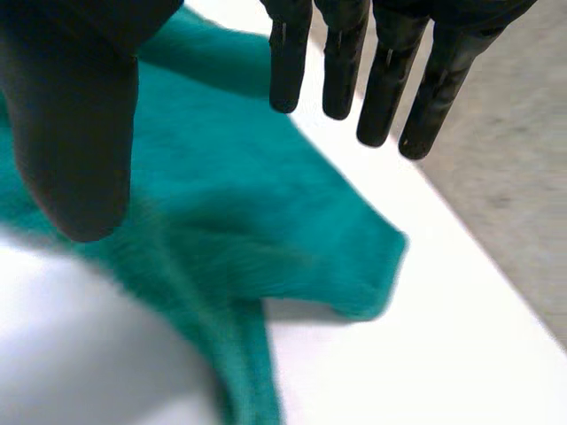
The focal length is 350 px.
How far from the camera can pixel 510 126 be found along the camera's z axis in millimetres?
578

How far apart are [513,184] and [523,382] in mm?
310

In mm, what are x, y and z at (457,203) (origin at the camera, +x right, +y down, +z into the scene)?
(328, -12, 643)

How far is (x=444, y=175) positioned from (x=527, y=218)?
0.496ft

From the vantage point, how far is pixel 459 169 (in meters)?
0.635

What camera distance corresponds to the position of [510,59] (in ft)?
1.870

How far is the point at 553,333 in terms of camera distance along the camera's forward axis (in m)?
0.564

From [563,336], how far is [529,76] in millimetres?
422

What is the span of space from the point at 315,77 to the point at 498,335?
507 millimetres

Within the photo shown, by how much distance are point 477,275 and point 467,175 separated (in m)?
0.190

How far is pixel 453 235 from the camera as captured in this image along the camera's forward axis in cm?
57.6

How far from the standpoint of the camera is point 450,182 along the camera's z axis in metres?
0.647

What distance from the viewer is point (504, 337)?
0.482 meters

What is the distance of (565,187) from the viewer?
0.539m

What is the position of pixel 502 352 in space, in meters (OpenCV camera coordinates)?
(0.295, 0.190, 0.458)

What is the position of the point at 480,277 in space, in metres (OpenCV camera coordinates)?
(0.313, 0.106, 0.542)

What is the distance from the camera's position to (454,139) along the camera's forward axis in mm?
637

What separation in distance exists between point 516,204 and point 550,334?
8.51 inches
